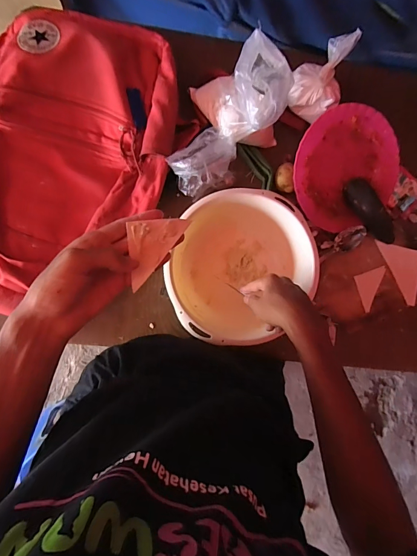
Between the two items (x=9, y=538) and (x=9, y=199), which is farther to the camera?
(x=9, y=199)

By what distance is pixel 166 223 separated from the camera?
0.367 meters

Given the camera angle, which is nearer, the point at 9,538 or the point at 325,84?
the point at 9,538

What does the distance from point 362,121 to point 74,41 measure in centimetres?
51.2

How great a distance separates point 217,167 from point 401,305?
0.444 metres

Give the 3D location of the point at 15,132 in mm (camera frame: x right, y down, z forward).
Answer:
(-318, -240, 573)

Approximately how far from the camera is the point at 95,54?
1.887ft

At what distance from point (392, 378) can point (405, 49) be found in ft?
3.989

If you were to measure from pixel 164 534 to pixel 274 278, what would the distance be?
0.352 metres

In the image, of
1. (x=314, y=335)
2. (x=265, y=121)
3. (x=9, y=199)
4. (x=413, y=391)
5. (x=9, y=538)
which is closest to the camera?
(x=9, y=538)

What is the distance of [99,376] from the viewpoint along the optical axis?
1.307 feet

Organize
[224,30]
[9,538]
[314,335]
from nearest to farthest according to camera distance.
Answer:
[9,538] < [314,335] < [224,30]

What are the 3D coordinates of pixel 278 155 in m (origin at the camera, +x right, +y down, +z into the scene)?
(0.137, -0.239, 0.674)

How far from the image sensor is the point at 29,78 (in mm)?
574

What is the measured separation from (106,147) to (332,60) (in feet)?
1.335

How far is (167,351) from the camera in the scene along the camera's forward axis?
17.31 inches

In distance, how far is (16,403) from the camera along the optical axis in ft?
1.013

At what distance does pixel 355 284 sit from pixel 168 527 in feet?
1.858

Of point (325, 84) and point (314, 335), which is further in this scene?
point (325, 84)

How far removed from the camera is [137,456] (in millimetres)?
240

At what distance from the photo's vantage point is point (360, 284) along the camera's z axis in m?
0.666

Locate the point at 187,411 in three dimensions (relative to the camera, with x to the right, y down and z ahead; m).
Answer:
(-0.021, 0.130, 0.338)

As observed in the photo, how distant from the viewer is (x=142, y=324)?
633mm
